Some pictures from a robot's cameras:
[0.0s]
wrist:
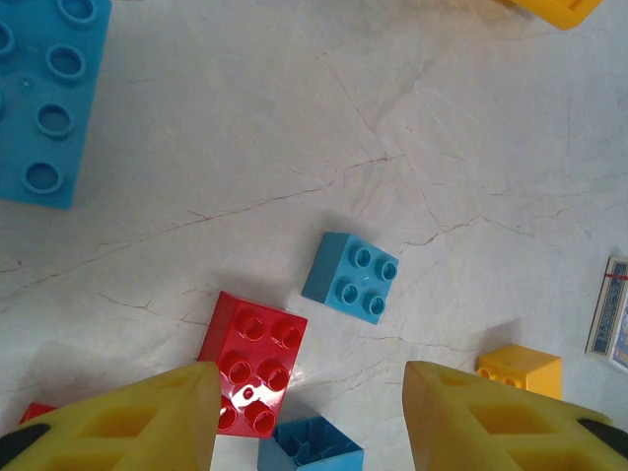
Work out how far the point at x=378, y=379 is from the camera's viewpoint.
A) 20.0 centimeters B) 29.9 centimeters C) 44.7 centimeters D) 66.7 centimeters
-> A
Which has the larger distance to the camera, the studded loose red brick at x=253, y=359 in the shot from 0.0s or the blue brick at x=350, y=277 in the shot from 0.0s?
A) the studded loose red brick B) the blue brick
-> B
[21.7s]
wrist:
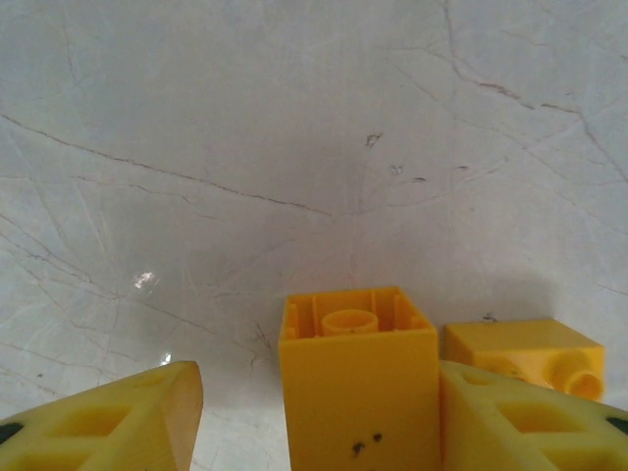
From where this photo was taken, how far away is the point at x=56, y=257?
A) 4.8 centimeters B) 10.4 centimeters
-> B
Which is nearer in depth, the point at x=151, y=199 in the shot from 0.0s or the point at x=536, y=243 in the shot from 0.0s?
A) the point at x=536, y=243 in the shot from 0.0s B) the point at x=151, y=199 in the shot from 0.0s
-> B
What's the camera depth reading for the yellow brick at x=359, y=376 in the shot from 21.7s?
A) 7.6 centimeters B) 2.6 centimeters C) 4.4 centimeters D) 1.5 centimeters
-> A
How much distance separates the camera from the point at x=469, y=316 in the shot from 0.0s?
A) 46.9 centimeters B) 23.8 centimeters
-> B
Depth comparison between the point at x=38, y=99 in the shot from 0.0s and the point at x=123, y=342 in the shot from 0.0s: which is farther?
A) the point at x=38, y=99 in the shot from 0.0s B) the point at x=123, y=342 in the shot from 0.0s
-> B
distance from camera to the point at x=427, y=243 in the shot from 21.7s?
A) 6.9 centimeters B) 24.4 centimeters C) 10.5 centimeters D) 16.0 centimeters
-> C
